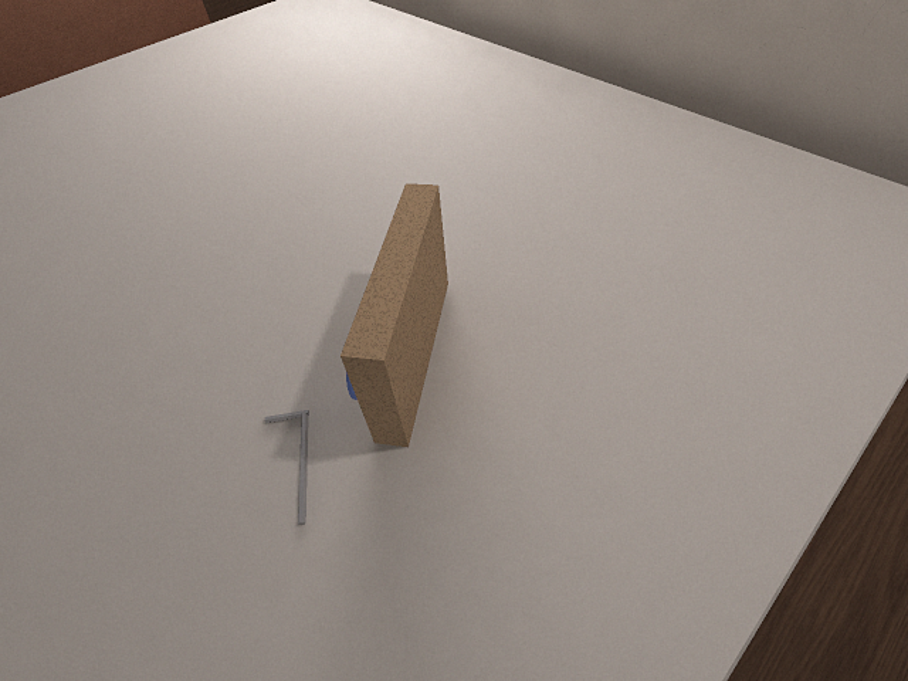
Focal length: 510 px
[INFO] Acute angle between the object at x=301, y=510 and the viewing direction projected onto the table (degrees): 5 deg
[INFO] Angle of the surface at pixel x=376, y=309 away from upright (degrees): 90 deg
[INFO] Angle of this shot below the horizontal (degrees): 51 deg
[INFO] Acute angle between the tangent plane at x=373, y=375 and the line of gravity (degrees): 0 deg
